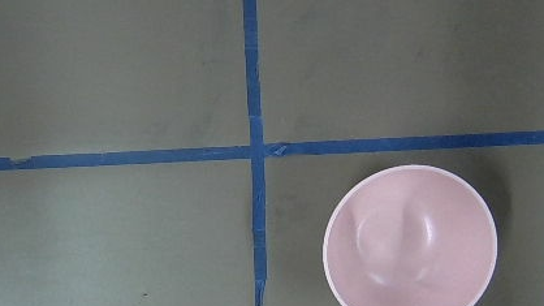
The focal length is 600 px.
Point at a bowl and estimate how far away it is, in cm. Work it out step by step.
Pixel: (410, 245)
Edges: (323, 250), (496, 250)
Apparent size = 496 - 323 = 173 px
Actual size: about 12.1 cm
Depth = focal length * actual size / apparent size = 600 * 12.1 / 173 = 42.0 cm
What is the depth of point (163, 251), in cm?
47.0
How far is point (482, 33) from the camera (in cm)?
44.0
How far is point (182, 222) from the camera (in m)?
0.466
